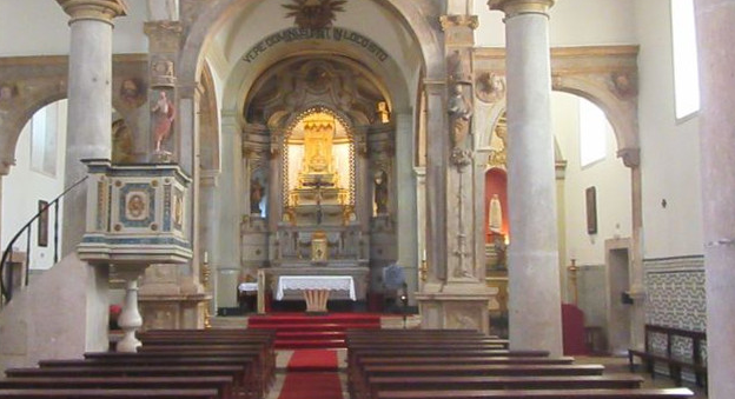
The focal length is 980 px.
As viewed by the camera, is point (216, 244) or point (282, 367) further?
point (216, 244)

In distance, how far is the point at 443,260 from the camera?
573 inches

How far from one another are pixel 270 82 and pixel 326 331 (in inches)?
320

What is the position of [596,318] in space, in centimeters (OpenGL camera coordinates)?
(415, -215, -1832)

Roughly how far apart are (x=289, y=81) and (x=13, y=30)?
8.90 metres

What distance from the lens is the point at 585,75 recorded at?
50.4 feet

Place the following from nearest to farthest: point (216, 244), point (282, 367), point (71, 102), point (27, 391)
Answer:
point (27, 391) < point (71, 102) < point (282, 367) < point (216, 244)

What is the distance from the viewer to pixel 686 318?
1362 centimetres

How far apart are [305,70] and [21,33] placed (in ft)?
29.3

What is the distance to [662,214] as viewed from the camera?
47.8 feet

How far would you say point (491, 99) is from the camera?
50.2ft

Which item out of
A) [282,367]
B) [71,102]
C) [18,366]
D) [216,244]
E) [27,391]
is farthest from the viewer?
[216,244]

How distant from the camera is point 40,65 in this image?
48.7 feet

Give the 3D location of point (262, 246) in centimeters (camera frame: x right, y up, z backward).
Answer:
(-243, -109, -2264)

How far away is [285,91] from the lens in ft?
75.9

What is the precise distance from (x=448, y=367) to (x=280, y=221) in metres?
16.3

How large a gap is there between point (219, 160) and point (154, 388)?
14.9 m

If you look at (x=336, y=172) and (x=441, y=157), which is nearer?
(x=441, y=157)

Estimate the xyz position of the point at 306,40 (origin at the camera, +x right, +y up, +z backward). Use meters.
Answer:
(-1.28, 3.35, -20.59)

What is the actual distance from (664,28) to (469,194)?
3.66 metres

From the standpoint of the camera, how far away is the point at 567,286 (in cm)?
1909

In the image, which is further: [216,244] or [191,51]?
[216,244]

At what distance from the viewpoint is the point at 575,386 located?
5915mm
